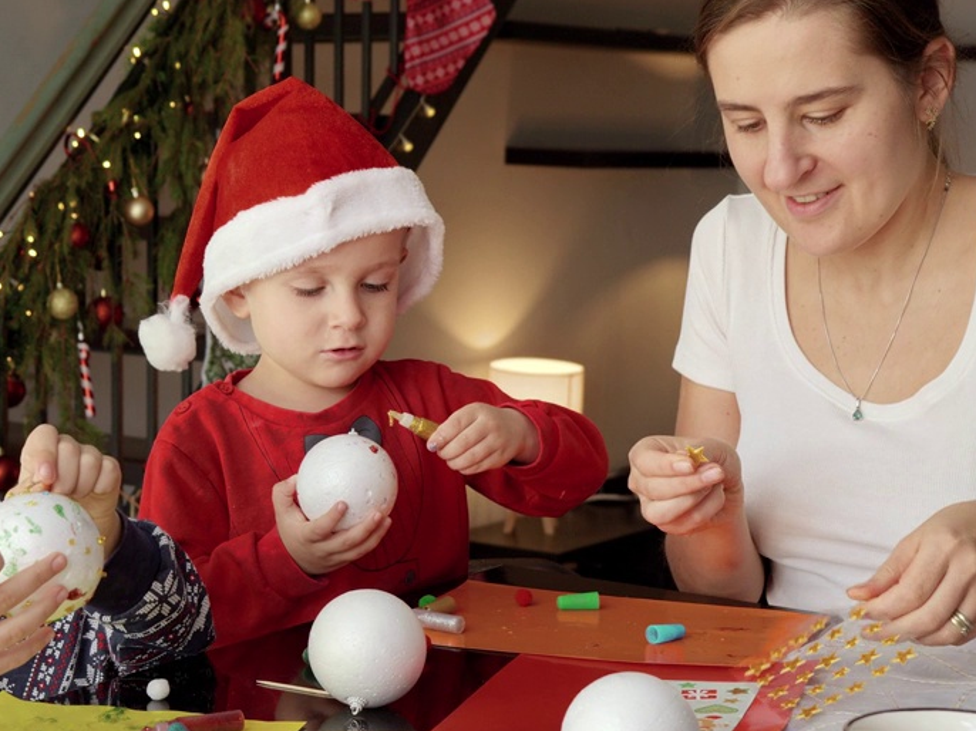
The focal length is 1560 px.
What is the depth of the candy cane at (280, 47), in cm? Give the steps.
Endpoints: (273, 3), (285, 76)
Physical span ≈ 14.6 cm
Span in the image = √((285 - 273)² + (76 - 3)²) = 74 px
Distance from the camera = focal length × physical span / span in the image = 1560 × 14.6 / 74 = 307.8 cm
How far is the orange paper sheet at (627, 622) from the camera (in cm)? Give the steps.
Endpoints: (446, 593), (817, 627)
Physical span ≈ 35.1 cm
Span in the image = √((817 - 446)² + (627 - 593)²) = 373 px
Distance from the camera = focal length × physical span / span in the image = 1560 × 35.1 / 373 = 146.8 cm
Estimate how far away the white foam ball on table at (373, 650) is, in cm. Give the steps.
Endpoints: (357, 589), (357, 712)
Physical span ≈ 9.7 cm
Span in the image = 712 - 589 = 123 px
Distance from the camera = focal length × physical span / span in the image = 1560 × 9.7 / 123 = 123.0 cm
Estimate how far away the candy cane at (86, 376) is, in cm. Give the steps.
Endpoints: (80, 324), (90, 419)
Physical span ≈ 19.5 cm
Span in the image = √((90 - 80)² + (419 - 324)²) = 96 px
Distance from the camera = focal length × physical span / span in the image = 1560 × 19.5 / 96 = 316.9 cm
